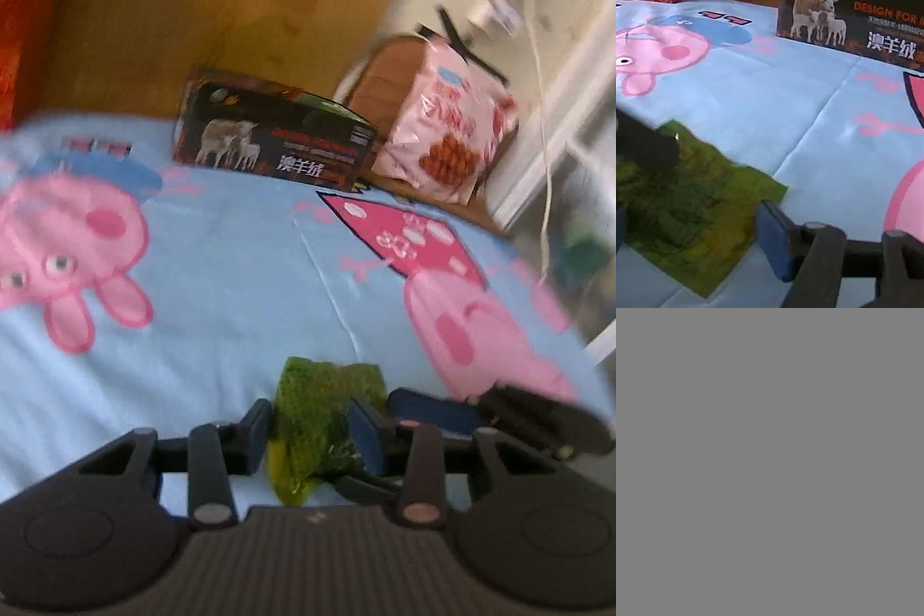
What's the depth to the light-blue sheet at x=799, y=120 in inches? Tell me briefly. 9.5 inches or so.
farther from camera: the spot at x=802, y=172 than the green packet at x=693, y=216? True or false? true
Looking at this photo, what's the depth of the black box at x=873, y=15 in inches? Tell me briefly. Estimated at 13.3 inches.
between the spot at x=838, y=44 and the spot at x=839, y=277 which is further from camera
Answer in a sentence. The spot at x=838, y=44 is more distant.
What's the depth of the spot at x=770, y=92 in this frame in inches? Tell me briefly. 10.7 inches or so.
Work out how far the spot at x=669, y=98 is from the camera's viewpoint. Give it in inches. Tell me briefly. Estimated at 9.9 inches.
please estimate depth for the spot at x=677, y=307
Give it in inches. Answer in a sentence. It's roughly 5.0 inches from the lens.
